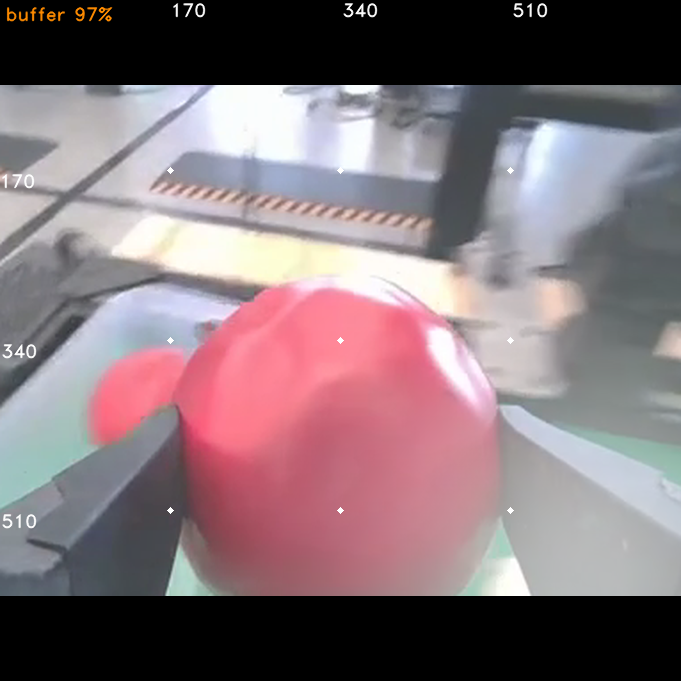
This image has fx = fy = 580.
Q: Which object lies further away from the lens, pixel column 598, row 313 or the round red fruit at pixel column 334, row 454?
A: Pixel column 598, row 313.
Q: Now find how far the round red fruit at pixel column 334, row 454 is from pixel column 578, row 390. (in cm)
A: Around 32.1 cm.
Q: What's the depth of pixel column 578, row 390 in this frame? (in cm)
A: Around 37.0 cm.
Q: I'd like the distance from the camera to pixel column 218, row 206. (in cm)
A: Around 214.9 cm.
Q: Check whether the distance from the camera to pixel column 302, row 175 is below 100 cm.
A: No.
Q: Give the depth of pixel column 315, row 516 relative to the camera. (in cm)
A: Around 8.4 cm.
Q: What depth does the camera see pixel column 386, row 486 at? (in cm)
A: Around 8.5 cm.
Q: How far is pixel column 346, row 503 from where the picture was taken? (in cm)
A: Around 8.4 cm.
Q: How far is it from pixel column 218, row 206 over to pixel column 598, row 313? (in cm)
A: Around 196.3 cm.
